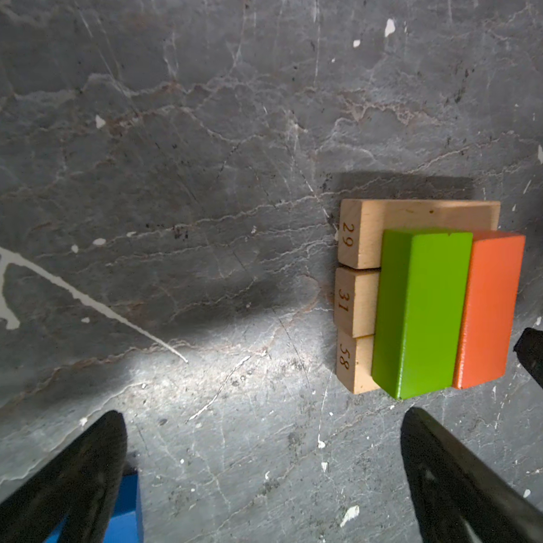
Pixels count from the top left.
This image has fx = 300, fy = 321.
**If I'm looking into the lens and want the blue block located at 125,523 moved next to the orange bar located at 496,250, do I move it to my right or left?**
left

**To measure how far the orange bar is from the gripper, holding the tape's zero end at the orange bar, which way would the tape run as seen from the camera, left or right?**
left

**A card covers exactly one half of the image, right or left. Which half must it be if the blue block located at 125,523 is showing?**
right

